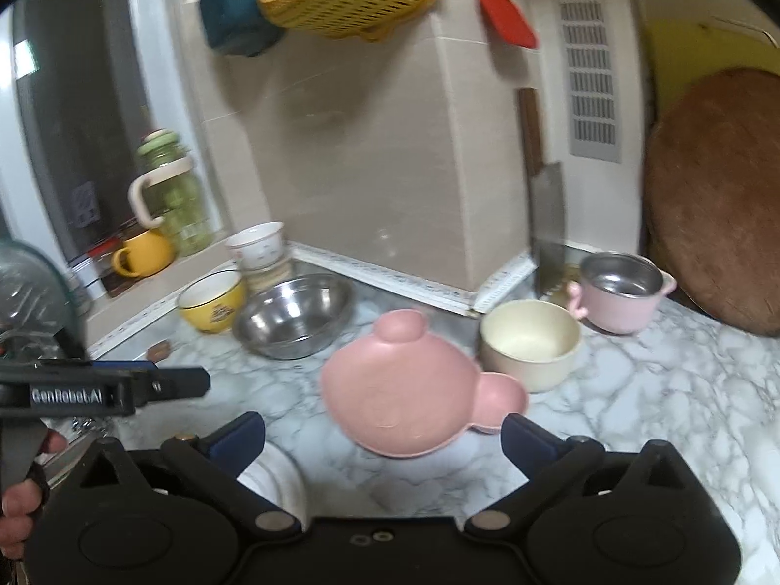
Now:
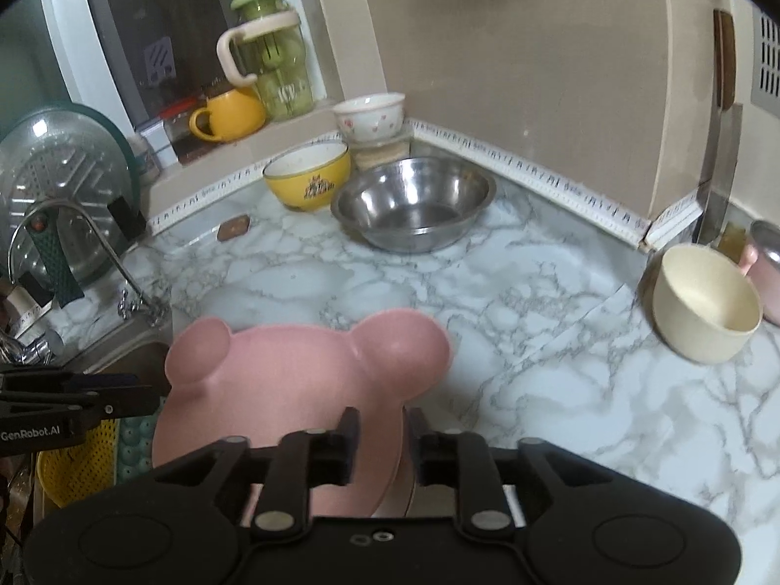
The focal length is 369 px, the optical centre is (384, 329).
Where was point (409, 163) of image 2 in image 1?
[288, 284]
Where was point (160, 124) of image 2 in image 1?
[88, 261]
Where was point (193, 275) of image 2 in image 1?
hidden
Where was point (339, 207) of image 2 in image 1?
[238, 328]
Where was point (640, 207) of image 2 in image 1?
[462, 284]
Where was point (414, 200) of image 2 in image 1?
[297, 313]
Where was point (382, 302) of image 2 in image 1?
[278, 398]
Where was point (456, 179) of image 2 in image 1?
[325, 290]
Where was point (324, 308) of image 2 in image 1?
[236, 410]
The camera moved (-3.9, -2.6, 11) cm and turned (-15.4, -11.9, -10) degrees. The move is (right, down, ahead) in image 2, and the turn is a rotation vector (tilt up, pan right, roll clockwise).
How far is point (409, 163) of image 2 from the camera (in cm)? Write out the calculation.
In image 1: (288, 284)
Lens distortion: too large to triangulate
Depth by eye ≈ 46.2 cm
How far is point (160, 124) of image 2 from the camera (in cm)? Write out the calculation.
In image 1: (88, 261)
Lens distortion: too large to triangulate
Depth by eye ≈ 47.2 cm
